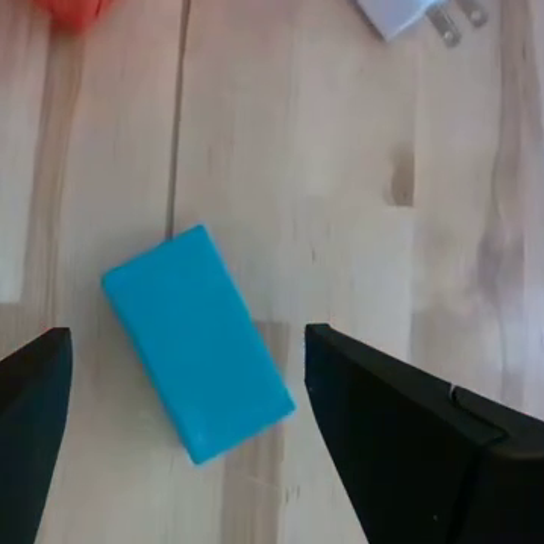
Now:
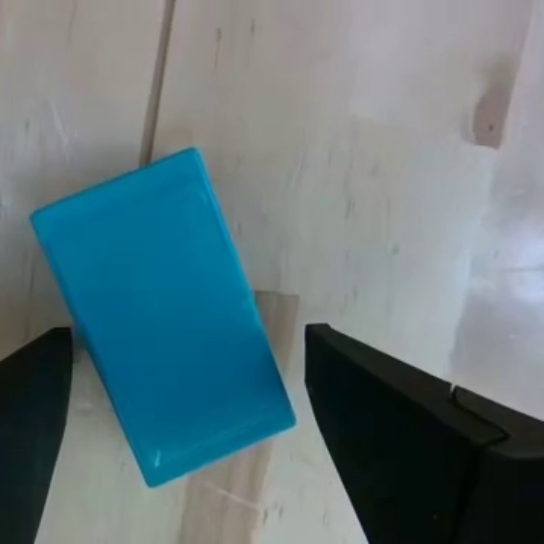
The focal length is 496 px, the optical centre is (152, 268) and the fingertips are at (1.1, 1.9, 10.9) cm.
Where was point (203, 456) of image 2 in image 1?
[234, 438]
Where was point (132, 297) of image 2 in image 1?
[174, 326]
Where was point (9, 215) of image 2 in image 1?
[82, 282]
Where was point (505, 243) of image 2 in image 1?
[433, 273]
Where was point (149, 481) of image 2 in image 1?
[195, 459]
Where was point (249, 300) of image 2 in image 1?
[253, 327]
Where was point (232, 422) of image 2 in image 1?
[250, 408]
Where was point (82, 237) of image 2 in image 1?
[137, 287]
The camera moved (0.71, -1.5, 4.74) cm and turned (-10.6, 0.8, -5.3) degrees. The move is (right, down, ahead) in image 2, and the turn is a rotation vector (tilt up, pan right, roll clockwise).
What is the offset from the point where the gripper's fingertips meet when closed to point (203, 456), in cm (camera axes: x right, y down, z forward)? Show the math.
Same point in image 1: (234, 438)
Lens distortion: small
With the camera's turn undone = (234, 438) rotated by (10.6, -0.8, 5.3) degrees = (212, 347)
Disparity in y = 347 - 456 = -109 px
Pixels from centre = 347 - 268 = 79 px
Depth = (focal length * move down - pixels from centre * move ahead) / disparity = (496 * (-1.5) - 79 * 4.74) / (-109) = (-744 - 374.46) / (-109) = -1118.46 / (-109) = 10.3 cm
Right of the camera = (x - centre x) * depth / focal length = (203 - 152) * 10.3 / 496 = 1.1 cm
Down from the camera = (y - centre y) * depth / focal length = (456 - 268) * 10.3 / 496 = 3.9 cm
From the fingertips = (right, down, depth) - fingertips = (1.1, 3.9, 10.3) - (1.1, 1.9, 10.9) = (0.0, 2.0, -0.6) cm
Is that point where the fingertips would close? maybe
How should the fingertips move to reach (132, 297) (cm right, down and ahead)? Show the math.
Same point in image 1: (174, 326)
Lens distortion: small
With the camera's turn undone = (174, 326) rotated by (10.6, -0.8, 5.3) degrees = (166, 236)
Disparity in y = 236 - 297 = -61 px
Pixels from centre = 236 - 268 = -32 px
Depth = (focal length * move down - pixels from centre * move ahead) / disparity = (496 * (-1.5) - (-32) * 4.74) / (-61) = (-744 - (-151.68)) / (-61) = -592.32 / (-61) = 9.7 cm
Right of the camera = (x - centre x) * depth / focal length = (132 - 152) * 9.7 / 496 = -0.4 cm
Down from the camera = (y - centre y) * depth / focal length = (297 - 268) * 9.7 / 496 = 0.6 cm
From the fingertips = (right, down, depth) - fingertips = (-0.4, 0.6, 9.7) - (1.1, 1.9, 10.9) = (-1.5, -1.3, -1.2) cm
Is that point where the fingertips would close? maybe
